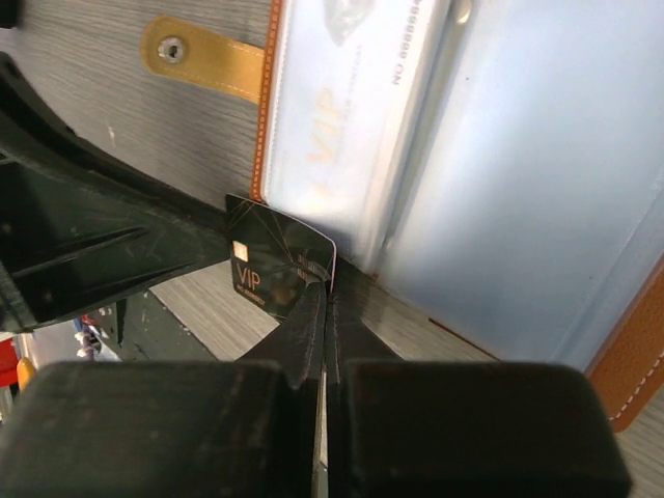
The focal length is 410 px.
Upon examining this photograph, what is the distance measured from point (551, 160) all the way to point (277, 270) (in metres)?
0.11

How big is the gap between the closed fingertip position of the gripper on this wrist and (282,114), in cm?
7.1

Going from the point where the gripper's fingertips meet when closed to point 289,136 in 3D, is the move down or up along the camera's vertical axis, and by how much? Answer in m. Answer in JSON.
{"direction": "up", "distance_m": 0.060}

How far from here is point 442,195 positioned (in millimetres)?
115

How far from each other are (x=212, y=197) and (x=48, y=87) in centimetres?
26.0

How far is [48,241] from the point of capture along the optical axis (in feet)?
0.51

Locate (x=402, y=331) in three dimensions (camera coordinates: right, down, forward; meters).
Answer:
(0.025, 0.030, 0.148)

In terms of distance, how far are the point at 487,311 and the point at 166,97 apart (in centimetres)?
20.2

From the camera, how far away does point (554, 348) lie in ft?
0.34

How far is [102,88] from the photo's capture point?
27.9cm

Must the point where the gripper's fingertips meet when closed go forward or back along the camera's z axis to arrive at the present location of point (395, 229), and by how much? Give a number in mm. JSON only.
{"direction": "back", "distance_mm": 21}

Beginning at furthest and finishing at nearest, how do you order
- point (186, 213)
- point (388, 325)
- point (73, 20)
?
1. point (73, 20)
2. point (186, 213)
3. point (388, 325)

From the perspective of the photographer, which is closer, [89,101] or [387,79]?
[387,79]

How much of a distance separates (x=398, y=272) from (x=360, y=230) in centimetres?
2.0

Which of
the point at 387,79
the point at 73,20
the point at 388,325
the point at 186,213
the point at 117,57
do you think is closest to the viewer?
the point at 387,79

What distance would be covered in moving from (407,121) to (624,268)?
0.216 ft

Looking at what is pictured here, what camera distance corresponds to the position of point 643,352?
9.2 cm

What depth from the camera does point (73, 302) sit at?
16.3cm

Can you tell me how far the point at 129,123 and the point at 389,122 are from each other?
0.21 m

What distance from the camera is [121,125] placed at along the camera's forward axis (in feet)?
0.89

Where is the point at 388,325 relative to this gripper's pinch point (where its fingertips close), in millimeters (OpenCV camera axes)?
(23, 11, 3)

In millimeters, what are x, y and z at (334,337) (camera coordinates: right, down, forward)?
(0, 21, 97)

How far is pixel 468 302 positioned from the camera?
11.7 cm

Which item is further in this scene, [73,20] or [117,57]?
[73,20]

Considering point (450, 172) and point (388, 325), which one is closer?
point (450, 172)

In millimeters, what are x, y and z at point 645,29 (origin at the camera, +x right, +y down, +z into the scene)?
(61, -43, 79)

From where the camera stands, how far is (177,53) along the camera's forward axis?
5.94 inches
